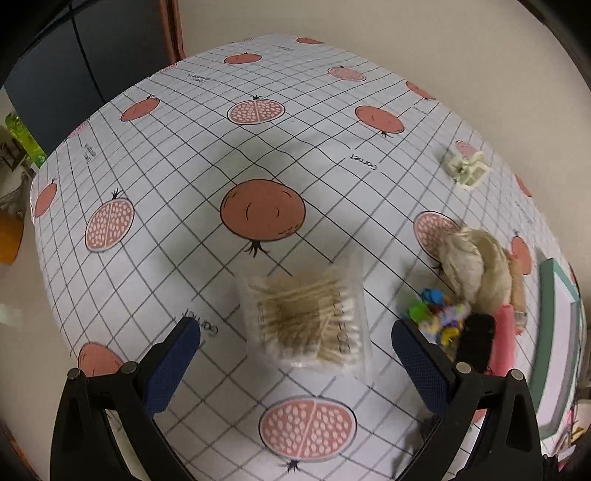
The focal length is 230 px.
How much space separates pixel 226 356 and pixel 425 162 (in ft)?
0.96

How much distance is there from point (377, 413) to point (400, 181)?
218 millimetres

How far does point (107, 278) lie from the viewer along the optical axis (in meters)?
0.15

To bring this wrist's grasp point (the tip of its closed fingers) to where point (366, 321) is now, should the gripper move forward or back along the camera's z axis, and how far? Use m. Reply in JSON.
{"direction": "forward", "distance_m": 0.028}

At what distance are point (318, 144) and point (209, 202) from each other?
127mm

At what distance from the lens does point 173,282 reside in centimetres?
15.8

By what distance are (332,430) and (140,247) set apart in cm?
21.4

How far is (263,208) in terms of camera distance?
186 millimetres

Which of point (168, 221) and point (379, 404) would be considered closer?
point (379, 404)

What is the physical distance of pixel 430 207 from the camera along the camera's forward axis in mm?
205

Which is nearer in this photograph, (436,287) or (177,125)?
(436,287)

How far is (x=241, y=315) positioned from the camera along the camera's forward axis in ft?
0.51

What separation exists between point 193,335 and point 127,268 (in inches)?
4.44

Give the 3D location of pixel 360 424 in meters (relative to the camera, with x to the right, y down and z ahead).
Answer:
(0.050, 0.128, 0.132)

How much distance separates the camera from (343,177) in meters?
0.20

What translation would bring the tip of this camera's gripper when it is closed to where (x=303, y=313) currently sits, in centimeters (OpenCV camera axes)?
(0.6, 0.0, 0.1)

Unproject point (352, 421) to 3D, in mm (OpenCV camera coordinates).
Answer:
(43, 124, 132)

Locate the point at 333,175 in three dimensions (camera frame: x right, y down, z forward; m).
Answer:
(0.037, -0.076, 0.205)

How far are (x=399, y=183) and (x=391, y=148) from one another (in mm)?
56

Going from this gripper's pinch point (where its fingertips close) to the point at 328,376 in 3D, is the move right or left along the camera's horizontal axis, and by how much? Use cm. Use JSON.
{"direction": "right", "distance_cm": 2.4}

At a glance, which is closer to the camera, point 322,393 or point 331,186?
point 322,393

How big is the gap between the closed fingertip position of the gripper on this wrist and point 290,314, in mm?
2

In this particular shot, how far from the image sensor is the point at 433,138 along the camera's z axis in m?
0.25

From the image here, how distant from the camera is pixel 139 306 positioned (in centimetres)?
14.8

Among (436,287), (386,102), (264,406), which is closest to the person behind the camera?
(264,406)

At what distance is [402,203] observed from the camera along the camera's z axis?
202mm

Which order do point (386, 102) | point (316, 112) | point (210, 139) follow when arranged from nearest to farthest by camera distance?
point (210, 139) < point (316, 112) < point (386, 102)
